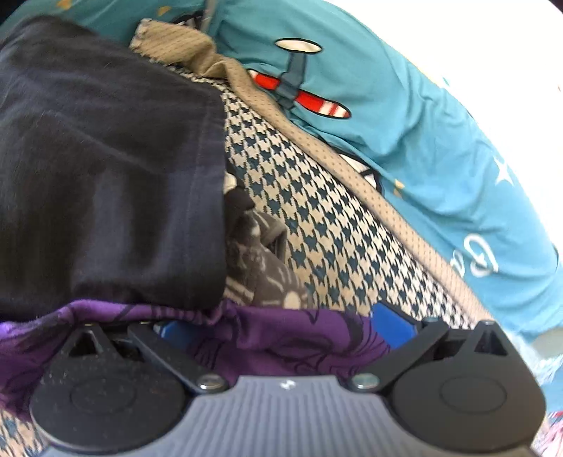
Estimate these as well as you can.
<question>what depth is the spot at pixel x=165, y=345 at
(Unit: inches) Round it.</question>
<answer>3 in</answer>
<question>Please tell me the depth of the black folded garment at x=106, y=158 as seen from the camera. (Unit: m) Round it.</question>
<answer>0.09 m</answer>
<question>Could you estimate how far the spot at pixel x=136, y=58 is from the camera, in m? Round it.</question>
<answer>0.12 m</answer>
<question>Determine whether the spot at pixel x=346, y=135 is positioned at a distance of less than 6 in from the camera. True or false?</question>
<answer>False</answer>
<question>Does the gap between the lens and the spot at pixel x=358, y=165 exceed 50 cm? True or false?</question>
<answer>False</answer>
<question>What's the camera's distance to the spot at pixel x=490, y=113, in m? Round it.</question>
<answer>0.28 m</answer>
